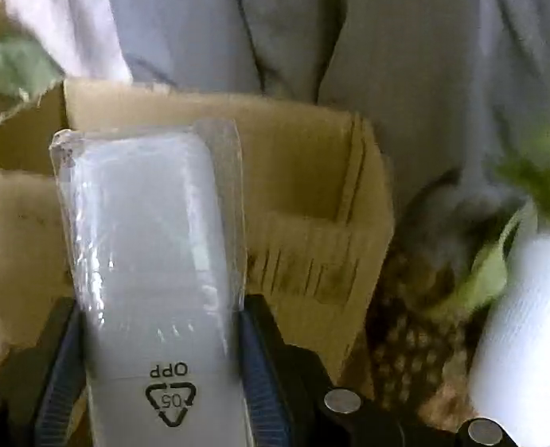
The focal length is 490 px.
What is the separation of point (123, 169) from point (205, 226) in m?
0.025

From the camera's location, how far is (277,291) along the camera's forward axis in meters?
0.237

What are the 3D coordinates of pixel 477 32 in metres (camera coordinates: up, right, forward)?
(0.123, 0.144, 0.297)

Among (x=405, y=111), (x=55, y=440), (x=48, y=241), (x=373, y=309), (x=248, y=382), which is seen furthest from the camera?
(x=373, y=309)

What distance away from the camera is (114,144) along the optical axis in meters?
0.117

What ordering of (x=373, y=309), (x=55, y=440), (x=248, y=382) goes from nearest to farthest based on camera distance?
(x=55, y=440), (x=248, y=382), (x=373, y=309)

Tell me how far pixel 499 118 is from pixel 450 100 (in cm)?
12.1

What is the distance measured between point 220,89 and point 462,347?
0.278m

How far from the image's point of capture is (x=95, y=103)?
0.339 metres

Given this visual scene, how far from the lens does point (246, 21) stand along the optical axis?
338 millimetres

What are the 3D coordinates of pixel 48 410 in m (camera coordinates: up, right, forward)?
(-0.034, -0.038, 0.075)

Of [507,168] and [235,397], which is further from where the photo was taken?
[507,168]

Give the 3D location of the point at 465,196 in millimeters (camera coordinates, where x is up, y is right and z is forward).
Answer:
(21, 171, 413)

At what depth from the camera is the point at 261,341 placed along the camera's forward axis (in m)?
0.100

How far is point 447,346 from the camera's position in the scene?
1.201ft

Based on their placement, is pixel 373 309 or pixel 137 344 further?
pixel 373 309

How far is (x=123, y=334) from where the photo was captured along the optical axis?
0.107m

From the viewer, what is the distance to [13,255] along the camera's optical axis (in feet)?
0.803

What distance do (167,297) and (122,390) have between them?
2.4 centimetres

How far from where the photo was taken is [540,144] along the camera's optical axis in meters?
0.222

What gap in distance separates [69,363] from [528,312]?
254 mm

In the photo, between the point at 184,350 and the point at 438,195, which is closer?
the point at 184,350
